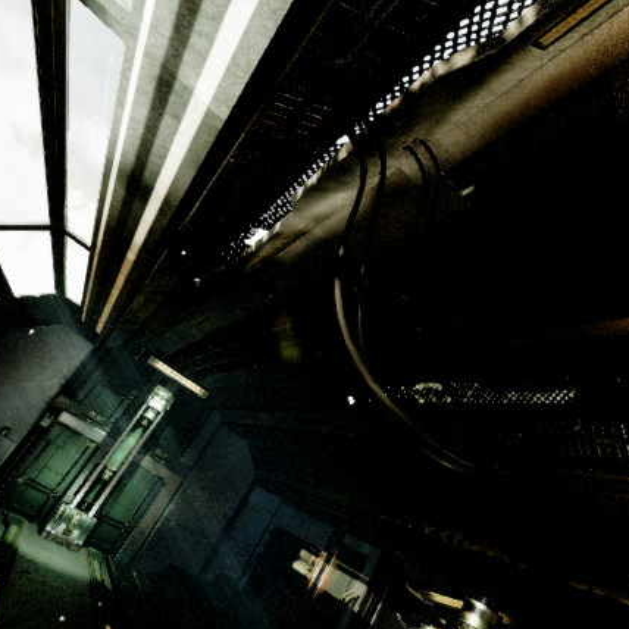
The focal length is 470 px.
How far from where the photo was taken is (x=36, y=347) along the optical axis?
37.4 feet

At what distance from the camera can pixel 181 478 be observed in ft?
40.0

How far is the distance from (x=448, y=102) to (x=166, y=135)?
159 cm

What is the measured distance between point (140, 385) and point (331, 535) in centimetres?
607

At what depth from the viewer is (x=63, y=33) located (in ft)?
8.86

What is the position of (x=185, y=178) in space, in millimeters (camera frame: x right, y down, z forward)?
(-795, -829, 3210)

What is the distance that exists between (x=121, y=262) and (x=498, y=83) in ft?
14.1

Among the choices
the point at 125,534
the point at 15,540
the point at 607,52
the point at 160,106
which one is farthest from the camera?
the point at 125,534

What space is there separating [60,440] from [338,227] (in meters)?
10.2

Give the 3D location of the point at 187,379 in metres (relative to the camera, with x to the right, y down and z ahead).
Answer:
(-3.16, 1.74, 12.12)

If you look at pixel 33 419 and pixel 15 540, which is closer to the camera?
pixel 15 540

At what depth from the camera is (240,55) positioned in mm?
2157

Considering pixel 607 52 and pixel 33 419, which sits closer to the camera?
pixel 607 52

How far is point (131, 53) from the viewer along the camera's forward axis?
2.54 metres

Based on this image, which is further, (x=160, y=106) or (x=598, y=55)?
(x=160, y=106)

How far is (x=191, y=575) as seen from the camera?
38.0 ft

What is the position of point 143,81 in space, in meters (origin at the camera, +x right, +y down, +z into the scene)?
(-0.85, -1.15, 2.66)

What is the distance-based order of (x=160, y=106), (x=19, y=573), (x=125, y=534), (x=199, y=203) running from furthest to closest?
(x=125, y=534) > (x=19, y=573) > (x=199, y=203) > (x=160, y=106)

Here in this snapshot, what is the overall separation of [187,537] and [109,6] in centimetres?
1223

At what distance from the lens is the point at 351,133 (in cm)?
252

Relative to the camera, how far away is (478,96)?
234cm

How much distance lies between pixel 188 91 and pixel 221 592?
37.2ft

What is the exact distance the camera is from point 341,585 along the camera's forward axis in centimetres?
888
